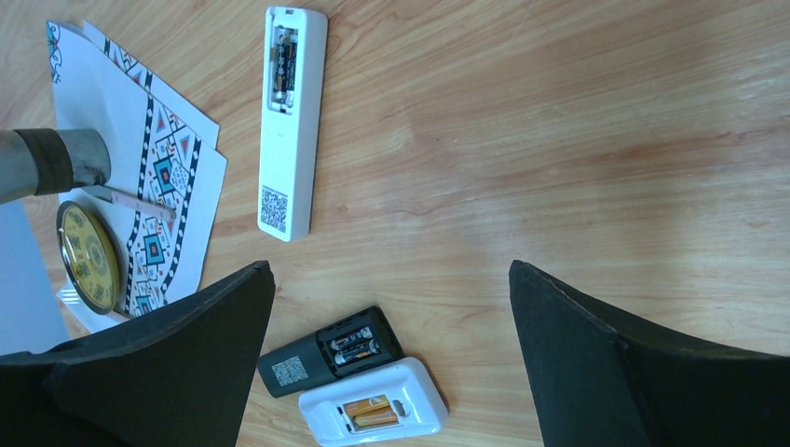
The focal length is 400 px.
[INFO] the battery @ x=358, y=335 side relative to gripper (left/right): Left.
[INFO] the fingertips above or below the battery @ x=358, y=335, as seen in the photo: Above.
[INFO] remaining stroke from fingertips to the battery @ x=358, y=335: 3.3 centimeters.
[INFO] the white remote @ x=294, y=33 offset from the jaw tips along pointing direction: 15.5 centimeters.
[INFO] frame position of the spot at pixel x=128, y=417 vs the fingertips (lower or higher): Lower.
